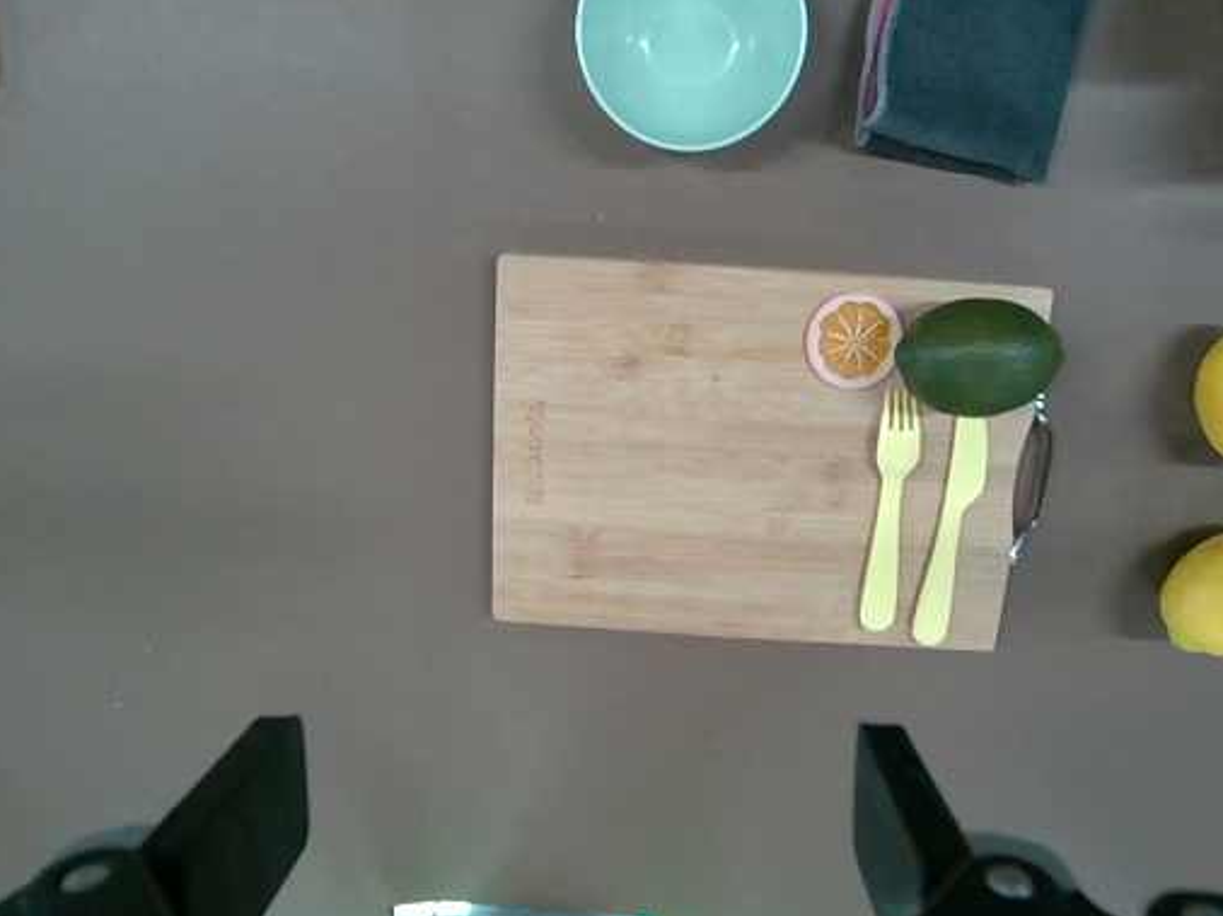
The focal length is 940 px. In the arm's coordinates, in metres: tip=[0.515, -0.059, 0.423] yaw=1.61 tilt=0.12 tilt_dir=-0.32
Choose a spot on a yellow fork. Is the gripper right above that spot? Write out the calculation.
Yellow fork: pixel (900, 412)
Going straight down, the gripper lands at: (653, 353)
Offset right in the picture ≈ 0.147 m
Offset up in the picture ≈ -0.036 m
Picture right, in the arm's axes = (cos(yaw), sin(yaw)) = (cos(1.61), sin(1.61)) = (-0.039, 0.999)
Picture up, in the arm's axes = (-sin(yaw), cos(yaw)) = (-0.999, -0.039)
Move = offset right × picture right + offset up × picture up = 0.147 × (-0.039, 0.999) + (-0.036) × (-0.999, -0.039) = (0.030, 0.148) m
New position = tip + move = (0.515, -0.059) + (0.030, 0.148) = (0.545, 0.089) m
Length of the move = √(0.030² + 0.148²) = 0.151 m
Lined up (within 0.02 m)? 0.151 ≥ 0.02, so no
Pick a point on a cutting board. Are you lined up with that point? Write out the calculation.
Cutting board: pixel (685, 484)
Going straight down, the gripper lands at: (653, 353)
Offset right in the picture ≈ 0.019 m
Offset up in the picture ≈ -0.084 m
Picture right, in the arm's axes = (cos(yaw), sin(yaw)) = (cos(1.61), sin(1.61)) = (-0.039, 0.999)
Picture up, in the arm's axes = (-sin(yaw), cos(yaw)) = (-0.999, -0.039)
Move = offset right × picture right + offset up × picture up = 0.019 × (-0.039, 0.999) + (-0.084) × (-0.999, -0.039) = (0.083, 0.022) m
New position = tip + move = (0.515, -0.059) + (0.083, 0.022) = (0.598, -0.037) m
Length of the move = √(0.083² + 0.022²) = 0.086 m
Lined up (within 0.02 m)? 0.086 ≥ 0.02, so no
